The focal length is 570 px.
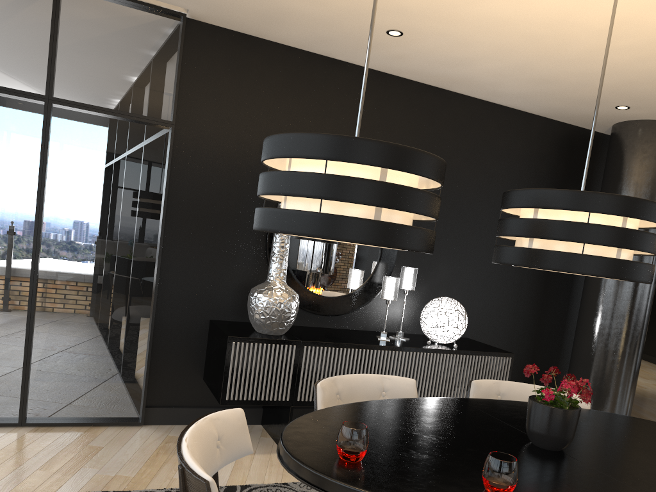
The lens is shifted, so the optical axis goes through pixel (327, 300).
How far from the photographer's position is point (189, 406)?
159 inches

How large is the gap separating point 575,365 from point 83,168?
419 cm

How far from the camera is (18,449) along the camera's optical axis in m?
3.26

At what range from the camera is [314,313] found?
428 cm

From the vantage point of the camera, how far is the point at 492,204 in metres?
4.79

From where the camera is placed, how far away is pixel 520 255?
190 cm

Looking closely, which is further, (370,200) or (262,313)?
(262,313)

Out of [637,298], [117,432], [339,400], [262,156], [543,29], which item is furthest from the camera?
[637,298]

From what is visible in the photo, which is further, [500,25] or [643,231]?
[500,25]

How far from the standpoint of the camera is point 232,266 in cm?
401

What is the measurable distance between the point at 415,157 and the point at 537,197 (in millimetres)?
618

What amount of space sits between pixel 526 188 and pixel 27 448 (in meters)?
4.24

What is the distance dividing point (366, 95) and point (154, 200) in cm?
175

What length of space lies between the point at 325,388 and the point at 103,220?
2.05m

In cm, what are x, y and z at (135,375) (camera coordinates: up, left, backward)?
(-51, 131, -386)

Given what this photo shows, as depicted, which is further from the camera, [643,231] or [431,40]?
[431,40]

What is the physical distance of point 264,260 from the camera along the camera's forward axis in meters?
4.10

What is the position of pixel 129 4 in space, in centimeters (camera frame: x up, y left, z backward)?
(184, 123, -352)

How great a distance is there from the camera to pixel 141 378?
388 centimetres

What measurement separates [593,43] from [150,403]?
358 centimetres

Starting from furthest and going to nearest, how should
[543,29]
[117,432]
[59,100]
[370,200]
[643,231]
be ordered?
[117,432], [59,100], [543,29], [643,231], [370,200]

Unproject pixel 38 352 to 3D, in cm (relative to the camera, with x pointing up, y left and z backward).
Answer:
(-33, 184, -360)

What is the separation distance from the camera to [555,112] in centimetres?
470
